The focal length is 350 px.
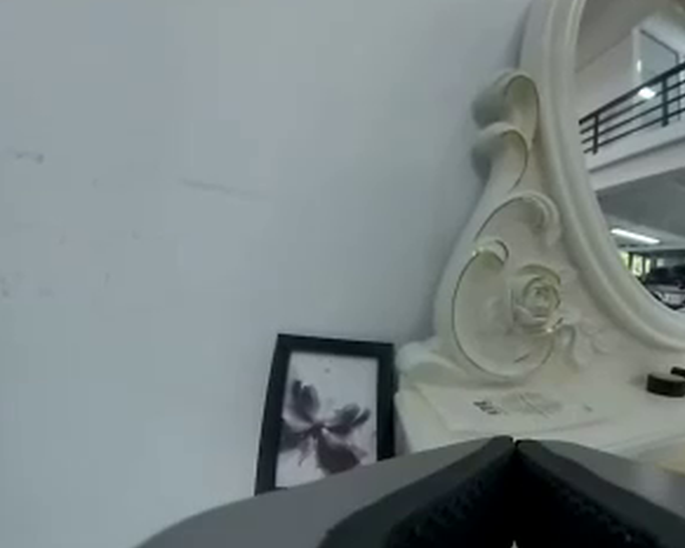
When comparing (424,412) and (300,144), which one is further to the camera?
(300,144)

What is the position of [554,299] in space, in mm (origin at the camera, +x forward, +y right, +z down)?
(285, 190, 26)

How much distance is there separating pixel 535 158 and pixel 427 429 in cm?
26.8

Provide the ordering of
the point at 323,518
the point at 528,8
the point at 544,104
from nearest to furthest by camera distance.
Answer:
the point at 323,518 < the point at 544,104 < the point at 528,8

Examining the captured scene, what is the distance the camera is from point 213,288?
368mm

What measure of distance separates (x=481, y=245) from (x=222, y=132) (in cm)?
27.9

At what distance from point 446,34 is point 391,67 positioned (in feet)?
0.262

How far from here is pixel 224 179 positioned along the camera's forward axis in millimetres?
368

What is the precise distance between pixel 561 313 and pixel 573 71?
265 millimetres

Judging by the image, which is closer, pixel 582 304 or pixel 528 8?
pixel 582 304

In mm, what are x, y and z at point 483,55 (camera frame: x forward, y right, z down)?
(355, 143, -260)

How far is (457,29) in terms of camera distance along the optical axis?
1.167ft

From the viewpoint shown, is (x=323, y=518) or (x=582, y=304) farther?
(x=582, y=304)

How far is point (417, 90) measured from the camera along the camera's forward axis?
35.9 centimetres

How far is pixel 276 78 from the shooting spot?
36.6 cm

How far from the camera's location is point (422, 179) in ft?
1.181

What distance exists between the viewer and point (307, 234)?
0.365 m

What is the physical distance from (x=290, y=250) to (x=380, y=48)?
0.235 m

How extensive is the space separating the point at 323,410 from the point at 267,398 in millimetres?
50

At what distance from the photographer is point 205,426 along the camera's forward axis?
1.197 ft

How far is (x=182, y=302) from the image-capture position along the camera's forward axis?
1.211 ft

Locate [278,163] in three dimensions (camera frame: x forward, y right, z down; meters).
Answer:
(0.366, -0.066, -0.107)

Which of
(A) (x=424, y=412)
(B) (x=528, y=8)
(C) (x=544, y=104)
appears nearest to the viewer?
(A) (x=424, y=412)
